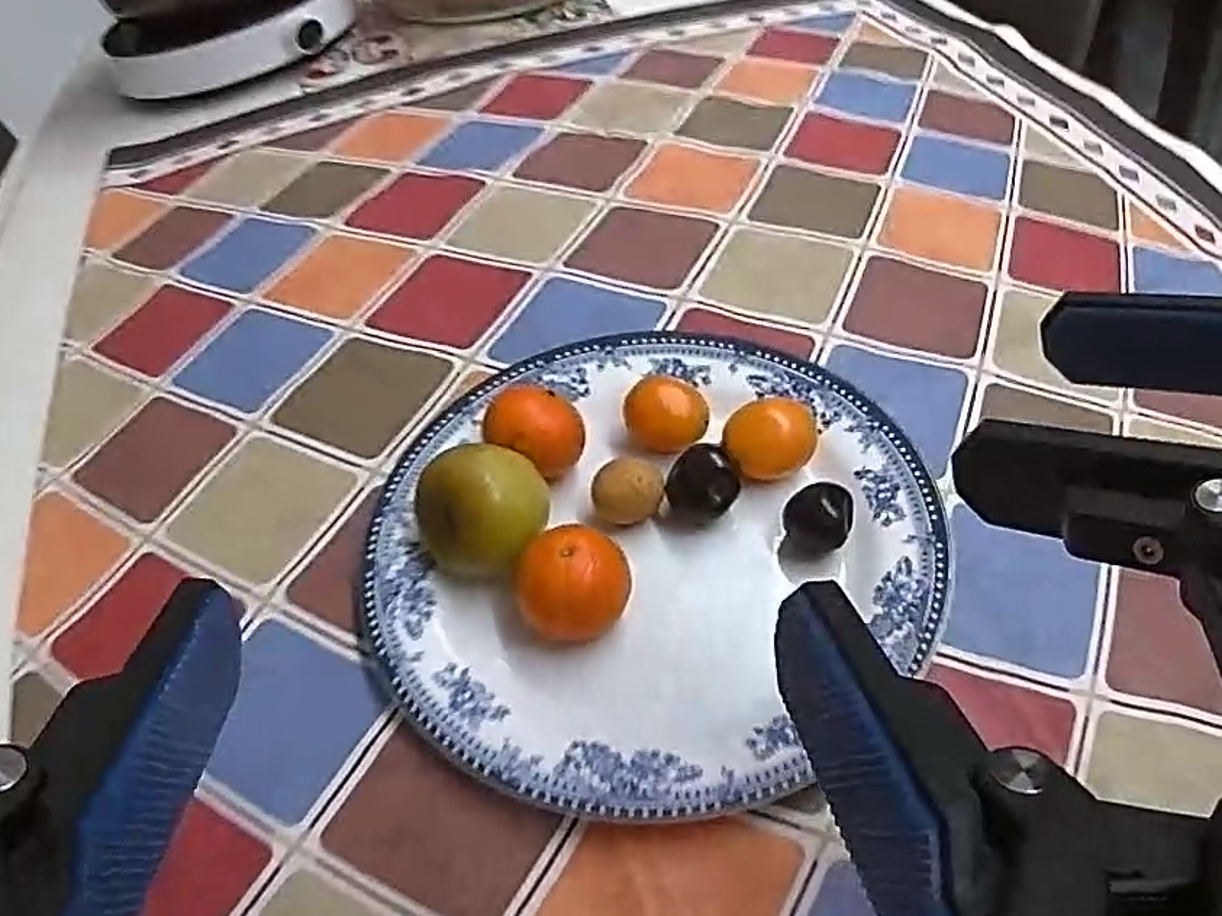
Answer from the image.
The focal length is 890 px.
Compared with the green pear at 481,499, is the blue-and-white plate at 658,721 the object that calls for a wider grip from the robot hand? yes
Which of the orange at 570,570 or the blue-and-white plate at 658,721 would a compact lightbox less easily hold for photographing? the blue-and-white plate
